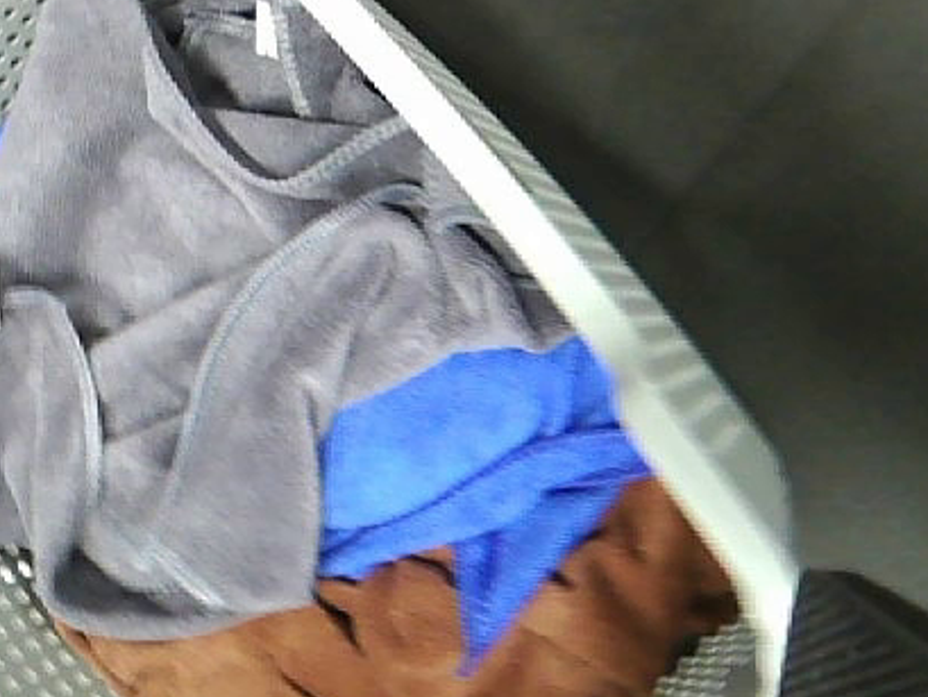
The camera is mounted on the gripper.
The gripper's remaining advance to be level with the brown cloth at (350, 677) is 239mm.
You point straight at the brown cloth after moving 9mm right and 177mm down.
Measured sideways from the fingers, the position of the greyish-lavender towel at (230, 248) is 34mm left.
